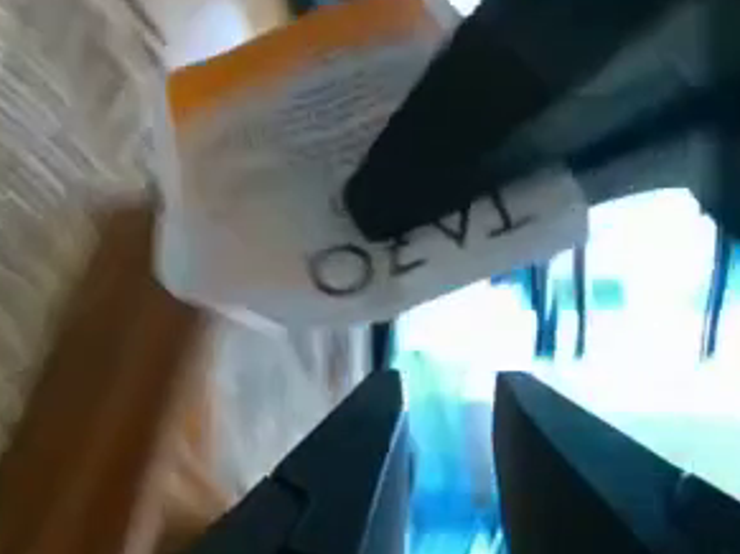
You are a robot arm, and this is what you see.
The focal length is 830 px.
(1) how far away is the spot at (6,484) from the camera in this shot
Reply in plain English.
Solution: That's 8.9 inches.
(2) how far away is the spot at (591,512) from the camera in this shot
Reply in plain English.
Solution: That's 2.8 inches.
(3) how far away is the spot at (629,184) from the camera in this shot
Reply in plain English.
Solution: That's 5.8 inches.
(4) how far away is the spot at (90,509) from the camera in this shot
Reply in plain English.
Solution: That's 8.5 inches.
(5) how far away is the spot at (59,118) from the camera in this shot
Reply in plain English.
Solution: That's 10.2 inches.
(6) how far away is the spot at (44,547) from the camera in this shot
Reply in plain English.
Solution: That's 8.4 inches.
